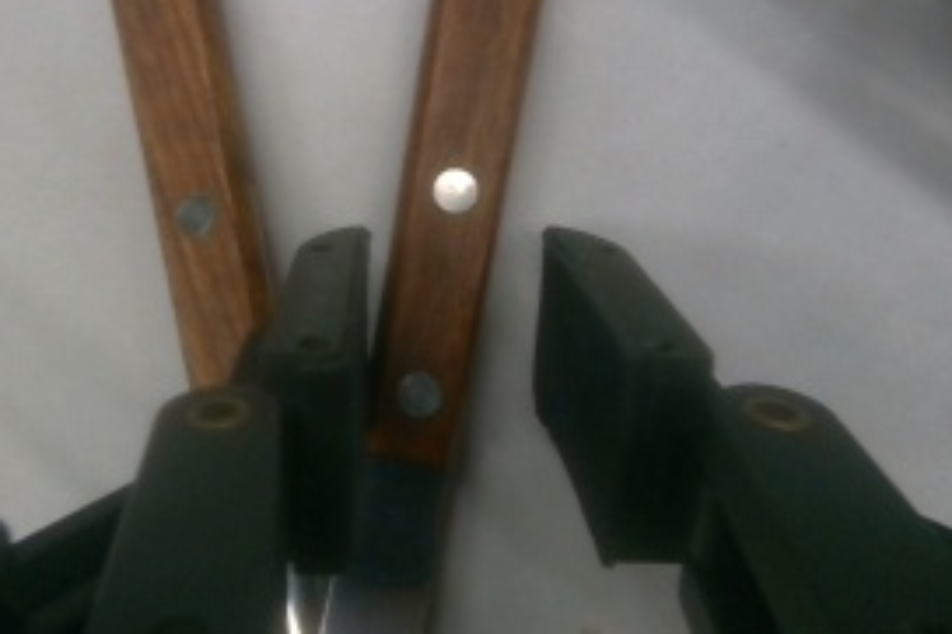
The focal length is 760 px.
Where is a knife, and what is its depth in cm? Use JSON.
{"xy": [446, 278], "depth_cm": 10.3}
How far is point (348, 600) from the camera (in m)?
0.087
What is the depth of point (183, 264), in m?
0.108
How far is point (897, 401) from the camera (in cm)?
10.3
